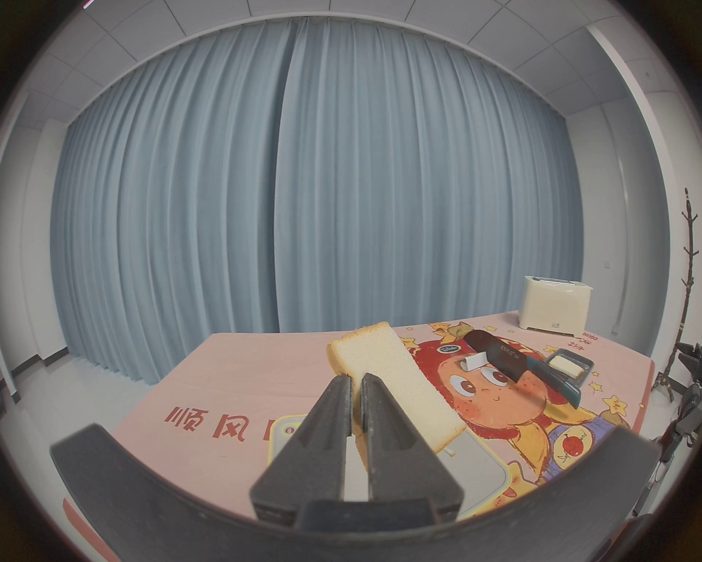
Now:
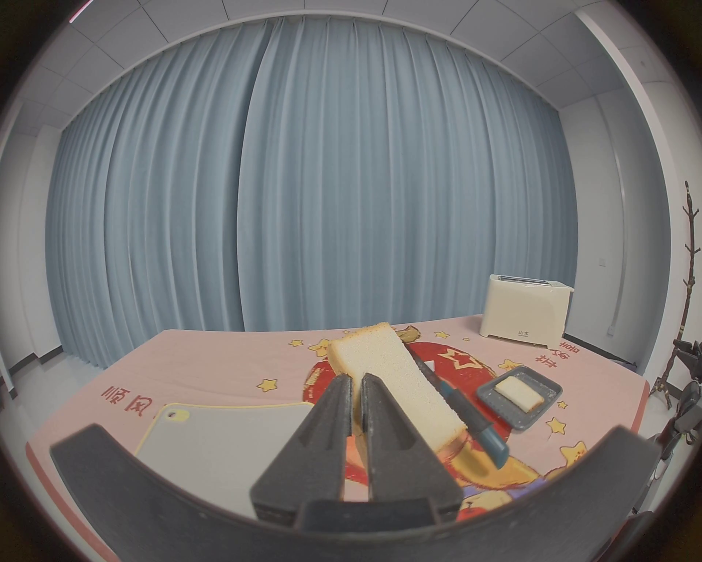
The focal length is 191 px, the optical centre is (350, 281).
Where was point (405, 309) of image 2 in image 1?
[432, 309]
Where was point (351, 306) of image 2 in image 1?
[385, 306]
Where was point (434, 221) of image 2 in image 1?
[460, 225]
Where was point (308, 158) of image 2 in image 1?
[344, 161]
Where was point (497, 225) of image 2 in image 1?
[514, 229]
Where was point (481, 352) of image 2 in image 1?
[527, 341]
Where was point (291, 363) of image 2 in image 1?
hidden
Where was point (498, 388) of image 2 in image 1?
[551, 364]
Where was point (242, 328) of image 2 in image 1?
[278, 329]
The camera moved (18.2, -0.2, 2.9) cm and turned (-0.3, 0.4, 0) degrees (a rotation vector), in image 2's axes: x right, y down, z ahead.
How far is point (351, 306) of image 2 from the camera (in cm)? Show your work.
In image 1: (385, 306)
Lens distortion: small
Corrected for the turn = (385, 306) rotated by (0.3, -0.4, 0) degrees = (384, 305)
Parallax in x = 384 − 351 = 33 px
Pixels from centre = 384 − 350 = 34 px
Depth = (focal length × move right − pixels from centre × move ahead) / parallax = (191 × 18.2 − 34 × 2.9) / 33 = (3476.2 − 98.6) / 33 = 3377.6 / 33 = 102.4 cm
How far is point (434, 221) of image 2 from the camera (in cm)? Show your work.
In image 1: (460, 225)
Lens distortion: too large to triangulate
Depth by eye ≈ 102.0 cm
